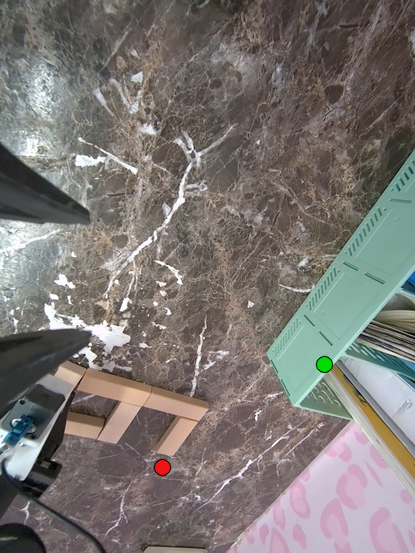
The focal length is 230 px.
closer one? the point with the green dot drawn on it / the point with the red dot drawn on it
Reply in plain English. Between the point with the green dot drawn on it and the point with the red dot drawn on it, the lens is nearest to the point with the green dot drawn on it.
